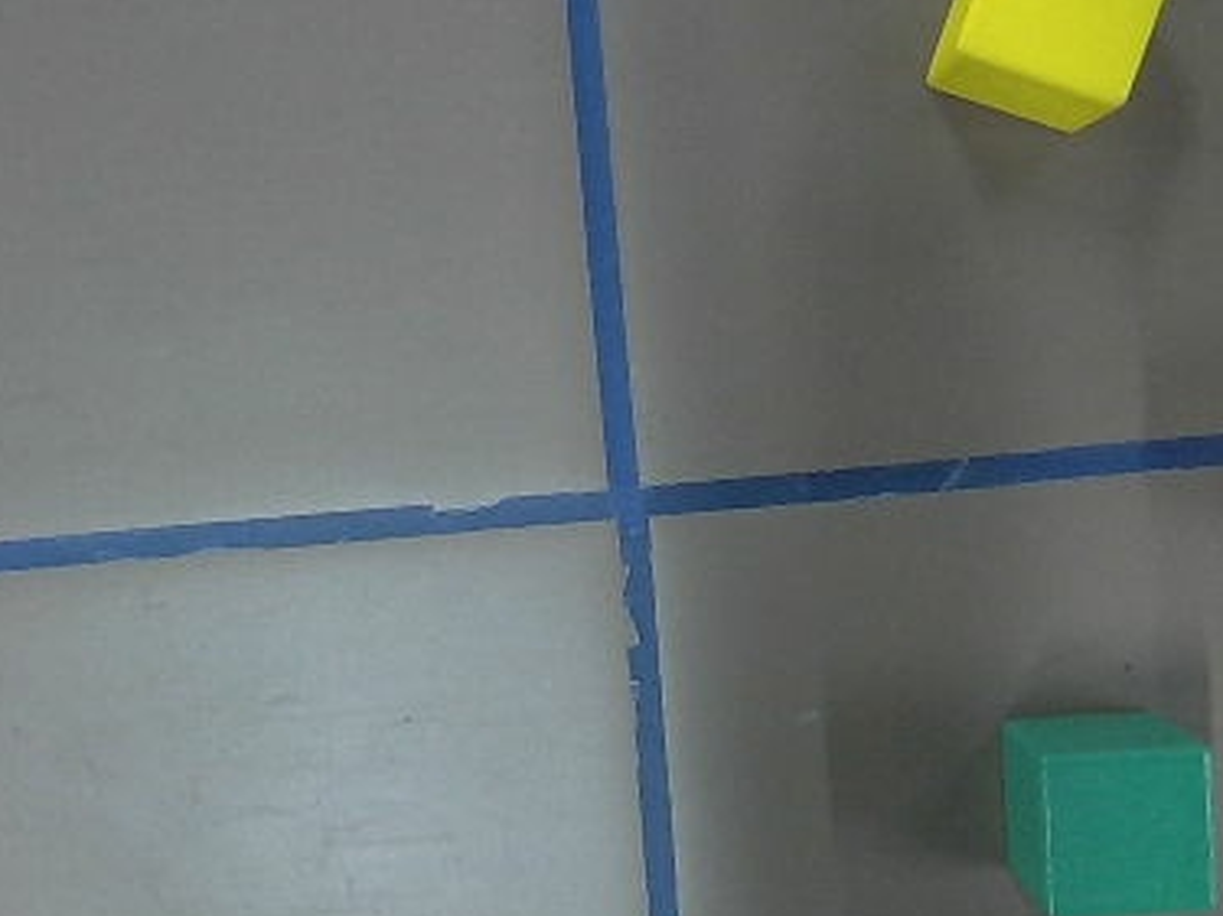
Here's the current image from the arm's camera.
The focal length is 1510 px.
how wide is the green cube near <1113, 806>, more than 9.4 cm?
No.
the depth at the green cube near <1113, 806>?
About 44 cm.
